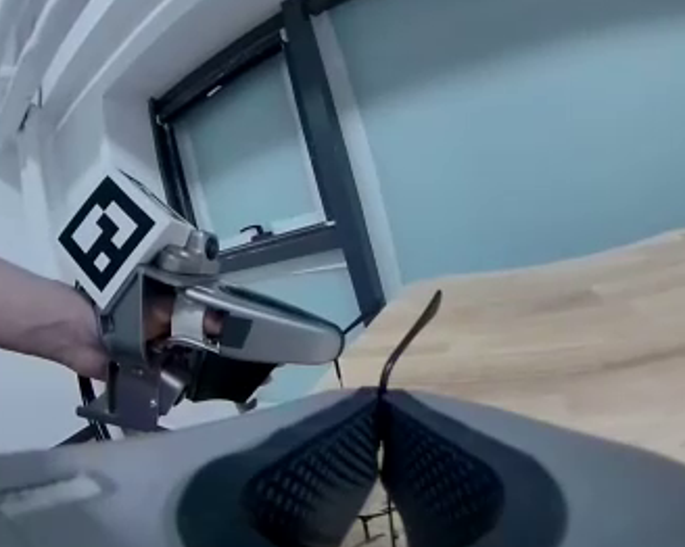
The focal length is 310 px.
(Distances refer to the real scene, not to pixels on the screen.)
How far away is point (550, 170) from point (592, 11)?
19.48 inches

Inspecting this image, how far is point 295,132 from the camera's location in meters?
1.048

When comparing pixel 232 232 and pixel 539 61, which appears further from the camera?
pixel 232 232

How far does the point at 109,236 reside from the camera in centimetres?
18.1

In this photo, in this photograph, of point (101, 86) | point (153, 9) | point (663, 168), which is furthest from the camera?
point (101, 86)

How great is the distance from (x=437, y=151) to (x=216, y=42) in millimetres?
1069

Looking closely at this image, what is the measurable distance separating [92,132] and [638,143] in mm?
2086

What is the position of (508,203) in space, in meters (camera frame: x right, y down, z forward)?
(0.490, -0.201, 0.841)

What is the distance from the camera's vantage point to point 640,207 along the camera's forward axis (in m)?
0.676

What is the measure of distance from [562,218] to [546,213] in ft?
0.172

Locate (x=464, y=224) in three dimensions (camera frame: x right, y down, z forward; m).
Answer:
(0.376, -0.148, 0.918)

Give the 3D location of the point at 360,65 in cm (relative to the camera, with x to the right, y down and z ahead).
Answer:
(4.7, -66.0, 87.9)

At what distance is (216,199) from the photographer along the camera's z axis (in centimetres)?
130.9

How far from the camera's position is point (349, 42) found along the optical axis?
0.865 meters

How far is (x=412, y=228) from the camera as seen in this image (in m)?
0.994

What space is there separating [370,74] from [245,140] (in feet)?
1.823

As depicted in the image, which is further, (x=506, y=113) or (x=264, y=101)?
(x=264, y=101)

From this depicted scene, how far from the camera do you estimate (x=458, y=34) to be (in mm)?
729

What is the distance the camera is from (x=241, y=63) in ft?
3.404

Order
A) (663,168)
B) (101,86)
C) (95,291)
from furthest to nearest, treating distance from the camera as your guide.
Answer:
(101,86)
(663,168)
(95,291)

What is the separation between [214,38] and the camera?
1.082m

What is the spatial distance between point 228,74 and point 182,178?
53.2 centimetres

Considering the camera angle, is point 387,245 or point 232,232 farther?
point 232,232
